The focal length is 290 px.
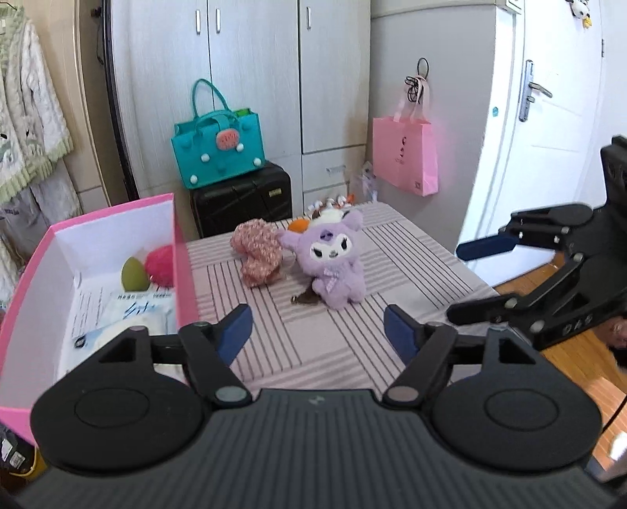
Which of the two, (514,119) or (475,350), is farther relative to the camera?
(514,119)

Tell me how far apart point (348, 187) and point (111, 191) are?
1.13 metres

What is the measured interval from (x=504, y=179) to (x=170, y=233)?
101.1cm

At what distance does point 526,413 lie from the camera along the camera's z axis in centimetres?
4.4

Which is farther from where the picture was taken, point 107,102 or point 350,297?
point 107,102

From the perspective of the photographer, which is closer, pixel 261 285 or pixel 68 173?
pixel 261 285

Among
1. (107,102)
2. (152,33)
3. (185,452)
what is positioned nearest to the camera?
(185,452)

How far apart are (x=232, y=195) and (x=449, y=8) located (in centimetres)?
98.9

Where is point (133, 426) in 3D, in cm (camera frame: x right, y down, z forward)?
(-3.7, 3.7, 4.1)

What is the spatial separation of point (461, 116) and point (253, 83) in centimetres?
74.9

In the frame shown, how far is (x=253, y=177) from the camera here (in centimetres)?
97.7

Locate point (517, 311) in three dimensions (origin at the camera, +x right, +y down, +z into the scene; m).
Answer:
(0.122, 0.043, 0.143)

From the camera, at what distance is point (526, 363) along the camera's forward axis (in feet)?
0.21

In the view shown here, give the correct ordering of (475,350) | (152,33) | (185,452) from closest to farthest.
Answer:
(185,452), (475,350), (152,33)

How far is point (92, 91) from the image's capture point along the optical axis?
2.626 ft

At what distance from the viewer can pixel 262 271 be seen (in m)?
0.34

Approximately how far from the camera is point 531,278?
1.28 meters

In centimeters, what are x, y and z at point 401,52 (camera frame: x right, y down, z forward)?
(34.4, -76.1, 96.3)

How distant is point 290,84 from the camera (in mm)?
1037

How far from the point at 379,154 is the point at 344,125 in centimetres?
23.2

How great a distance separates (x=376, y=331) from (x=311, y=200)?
3.673 feet

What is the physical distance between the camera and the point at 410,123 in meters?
0.94

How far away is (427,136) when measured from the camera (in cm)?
89.3
